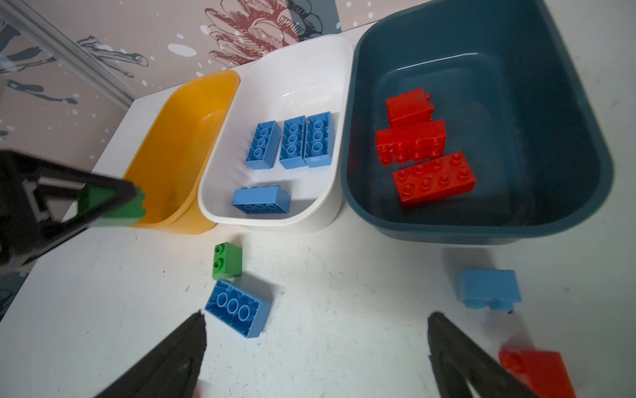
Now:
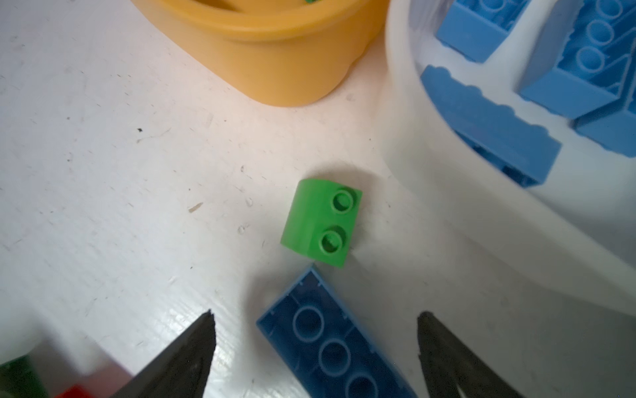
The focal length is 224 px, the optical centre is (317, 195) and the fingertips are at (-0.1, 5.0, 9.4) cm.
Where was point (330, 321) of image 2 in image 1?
[230, 294]
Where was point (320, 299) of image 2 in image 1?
[225, 288]
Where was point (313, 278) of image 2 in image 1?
[219, 282]
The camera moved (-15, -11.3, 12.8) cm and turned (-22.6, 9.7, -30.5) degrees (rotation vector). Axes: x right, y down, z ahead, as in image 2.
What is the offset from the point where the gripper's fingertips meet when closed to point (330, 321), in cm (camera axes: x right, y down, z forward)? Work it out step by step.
Same point in image 1: (230, 294)
Lens distortion: small
Corrected for the turn = (230, 294) rotated by (22.6, -9.7, 30.5) degrees = (172, 139)
Shift in y = 139 - 321 = -182 px
Pixels from centre = 139 - 195 = -56 px
Depth = (focal length × move down - pixels from centre × move ahead) / shift = (224 × (-11.3) - (-56) × 12.8) / (-182) = (-2531.2 - (-716.8)) / (-182) = -1814.4 / (-182) = 10.0 cm
Right of the camera ≈ 0.6 cm
Down from the camera ≈ 5.3 cm
From the fingertips = (right, down, depth) - fingertips = (0.6, 5.3, 10.0) - (-0.1, 5.0, 9.4) = (0.7, 0.3, 0.6) cm
Between the fingers? yes
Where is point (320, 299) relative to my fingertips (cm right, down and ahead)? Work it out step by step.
Same point in image 1: (225, 288)
Lens distortion: small
Corrected for the turn = (225, 288) rotated by (22.6, -9.7, 30.5) degrees = (169, 131)
Shift in y = 131 - 299 = -168 px
Pixels from centre = 131 - 195 = -64 px
Depth = (focal length × move down - pixels from centre × move ahead) / shift = (224 × (-11.3) - (-64) × 12.8) / (-168) = (-2531.2 - (-819.2)) / (-168) = -1712 / (-168) = 10.2 cm
Right of the camera ≈ 0.2 cm
Down from the camera ≈ 4.5 cm
From the fingertips = (right, down, depth) - fingertips = (0.2, 4.5, 10.2) - (-0.1, 5.0, 9.4) = (0.3, -0.5, 0.8) cm
Between the fingers? maybe
